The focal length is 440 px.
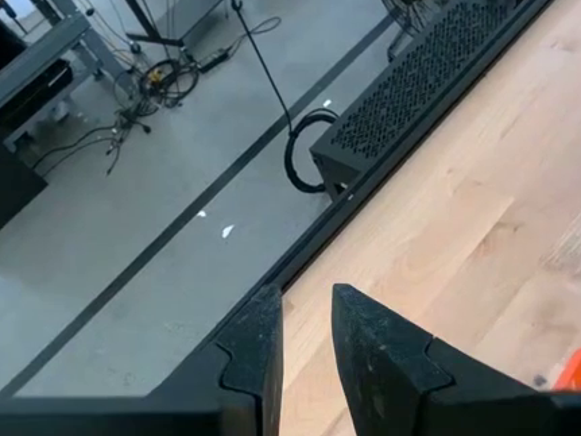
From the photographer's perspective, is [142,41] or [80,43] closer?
[80,43]

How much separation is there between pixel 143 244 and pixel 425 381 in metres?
1.852

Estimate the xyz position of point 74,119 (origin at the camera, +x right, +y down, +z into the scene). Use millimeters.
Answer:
(-1380, -629, 2698)

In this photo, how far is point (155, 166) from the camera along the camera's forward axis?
6.905 ft

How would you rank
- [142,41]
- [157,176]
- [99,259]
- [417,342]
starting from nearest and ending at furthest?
[417,342]
[99,259]
[157,176]
[142,41]

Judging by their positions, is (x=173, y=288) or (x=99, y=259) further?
(x=99, y=259)

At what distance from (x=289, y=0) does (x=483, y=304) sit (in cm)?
264.9

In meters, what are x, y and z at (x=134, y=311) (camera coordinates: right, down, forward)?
(-0.589, 0.349, 1.600)

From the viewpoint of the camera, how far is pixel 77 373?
1515mm

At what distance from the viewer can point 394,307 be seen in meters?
0.379

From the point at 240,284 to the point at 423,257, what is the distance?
1159mm

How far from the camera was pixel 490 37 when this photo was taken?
50.9cm

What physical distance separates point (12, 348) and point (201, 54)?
1.860 m

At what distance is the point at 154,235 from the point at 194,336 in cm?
55.3

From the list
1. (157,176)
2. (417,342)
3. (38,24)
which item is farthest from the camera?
(38,24)

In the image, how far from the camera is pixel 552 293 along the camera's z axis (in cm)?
34.4

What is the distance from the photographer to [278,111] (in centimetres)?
201.9

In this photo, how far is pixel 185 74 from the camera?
2.528 metres

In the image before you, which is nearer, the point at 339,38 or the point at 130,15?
the point at 339,38

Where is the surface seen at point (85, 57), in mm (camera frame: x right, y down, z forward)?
(-1191, -932, 2455)

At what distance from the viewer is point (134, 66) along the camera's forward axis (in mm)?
2727

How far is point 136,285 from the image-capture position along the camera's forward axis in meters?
1.674

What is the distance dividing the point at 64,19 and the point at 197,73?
0.739 meters
